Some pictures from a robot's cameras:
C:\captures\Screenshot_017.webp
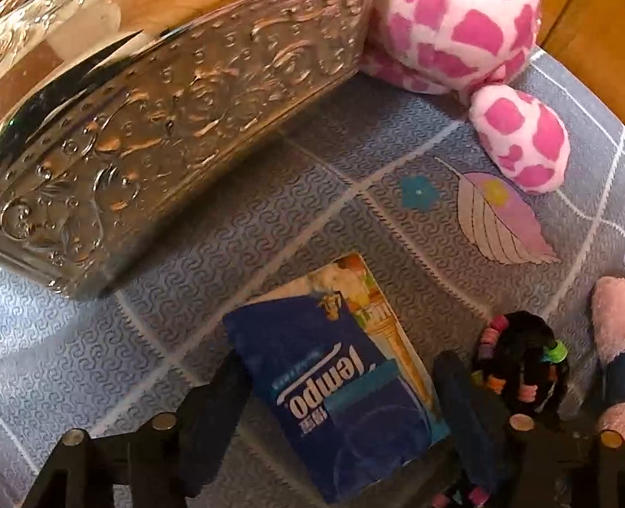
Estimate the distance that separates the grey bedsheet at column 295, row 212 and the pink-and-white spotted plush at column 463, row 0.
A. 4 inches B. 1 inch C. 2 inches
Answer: A
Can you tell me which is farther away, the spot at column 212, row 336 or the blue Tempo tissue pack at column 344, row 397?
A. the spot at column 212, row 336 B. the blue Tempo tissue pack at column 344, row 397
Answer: A
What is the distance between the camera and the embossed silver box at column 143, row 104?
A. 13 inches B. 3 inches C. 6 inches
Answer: B
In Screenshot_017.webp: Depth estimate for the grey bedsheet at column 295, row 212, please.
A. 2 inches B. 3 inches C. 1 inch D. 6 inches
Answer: D
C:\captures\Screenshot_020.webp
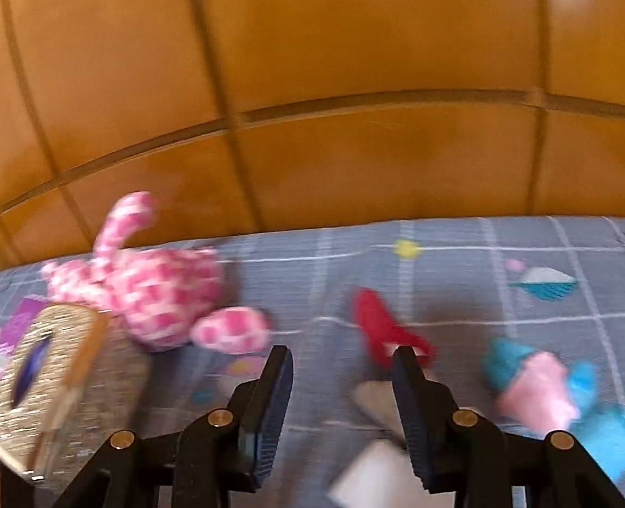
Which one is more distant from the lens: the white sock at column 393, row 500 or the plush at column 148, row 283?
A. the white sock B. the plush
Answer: B
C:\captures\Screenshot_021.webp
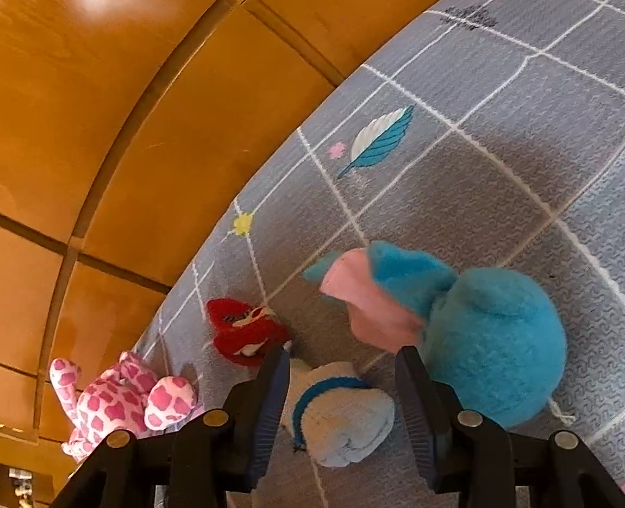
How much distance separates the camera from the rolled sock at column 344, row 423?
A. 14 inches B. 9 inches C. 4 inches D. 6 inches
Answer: D
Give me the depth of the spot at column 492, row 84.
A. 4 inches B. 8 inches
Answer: B
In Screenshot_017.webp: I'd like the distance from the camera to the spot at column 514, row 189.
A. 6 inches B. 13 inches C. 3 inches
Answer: A
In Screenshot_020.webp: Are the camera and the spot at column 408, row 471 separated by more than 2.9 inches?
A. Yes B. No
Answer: A
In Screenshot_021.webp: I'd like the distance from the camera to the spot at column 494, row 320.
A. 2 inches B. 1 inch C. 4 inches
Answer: C
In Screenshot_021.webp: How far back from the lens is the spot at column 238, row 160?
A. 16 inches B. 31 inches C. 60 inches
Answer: A
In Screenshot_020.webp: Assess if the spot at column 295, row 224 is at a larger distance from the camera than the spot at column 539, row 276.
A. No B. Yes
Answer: B
